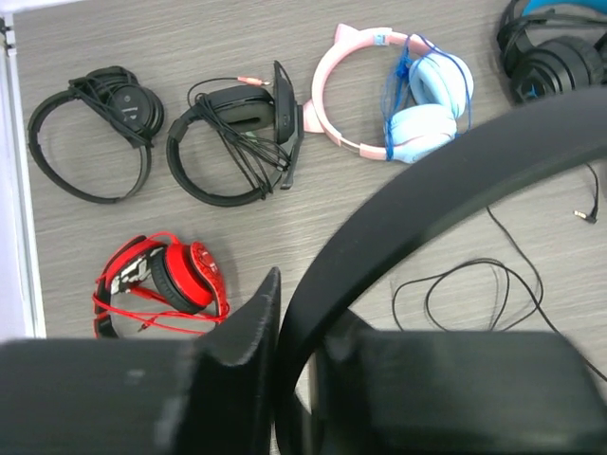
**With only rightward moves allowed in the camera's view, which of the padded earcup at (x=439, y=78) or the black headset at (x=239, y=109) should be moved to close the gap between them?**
the black headset

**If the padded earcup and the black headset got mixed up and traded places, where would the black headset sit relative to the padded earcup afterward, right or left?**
right

